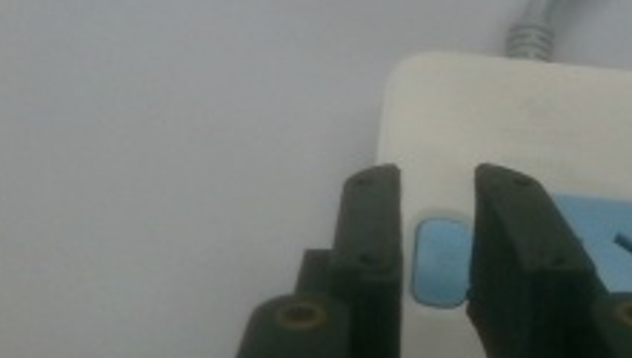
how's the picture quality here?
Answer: it's pretty soft and hazy, with dull, low-contrast lighting.
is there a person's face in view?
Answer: no, there's no face in view.
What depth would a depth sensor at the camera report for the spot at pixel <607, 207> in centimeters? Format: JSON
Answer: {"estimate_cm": 12.9}
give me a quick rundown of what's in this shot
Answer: a black two-fingered gripper is held over an off-white device with blue parts and a cable, sitting on a plain pale surface.
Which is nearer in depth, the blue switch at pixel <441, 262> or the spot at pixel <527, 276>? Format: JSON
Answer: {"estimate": "spot at pixel <527, 276>"}
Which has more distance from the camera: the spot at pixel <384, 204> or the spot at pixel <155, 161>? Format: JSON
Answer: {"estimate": "spot at pixel <155, 161>"}
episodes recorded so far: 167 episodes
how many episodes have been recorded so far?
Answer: 167 episodes
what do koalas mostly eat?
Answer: koalas mostly eat eucalyptus leaves.
